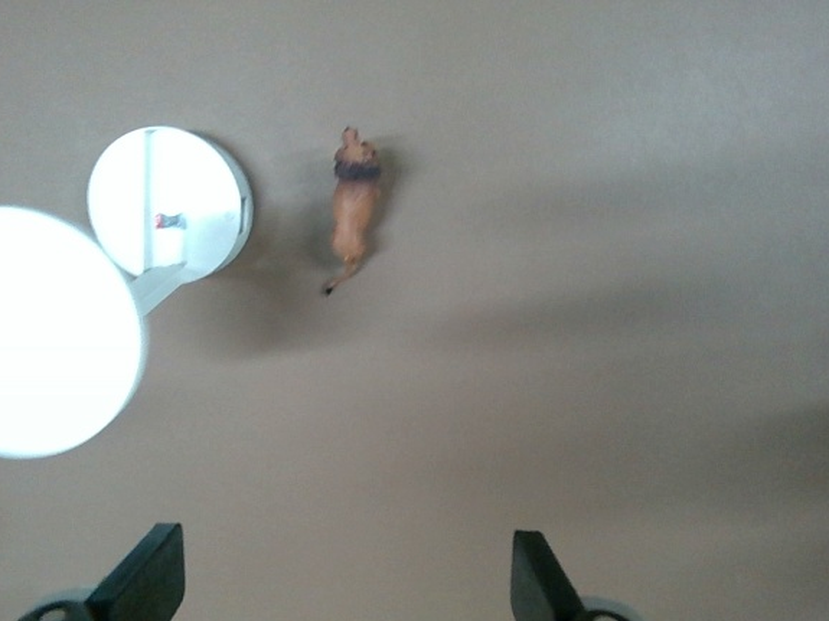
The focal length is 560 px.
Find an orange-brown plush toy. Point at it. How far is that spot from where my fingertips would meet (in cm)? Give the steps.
Where the fingertips would meet: at (348, 563), depth ≈ 16.4 cm
Orange-brown plush toy: at (355, 159), depth ≈ 37.1 cm
Forward = object depth - fingertip depth = 37.1 - 16.4 = 20.7 cm
Right of the fingertips ≈ -0.9 cm
Down from the fingertips ≈ -19.1 cm
Distance = √(forward² + right² + down²) = √(20.7² + (-0.9)² + (-19.1)²) = 28.2 cm
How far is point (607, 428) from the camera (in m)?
0.504
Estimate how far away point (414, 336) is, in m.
0.485
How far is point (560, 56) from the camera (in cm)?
42.3
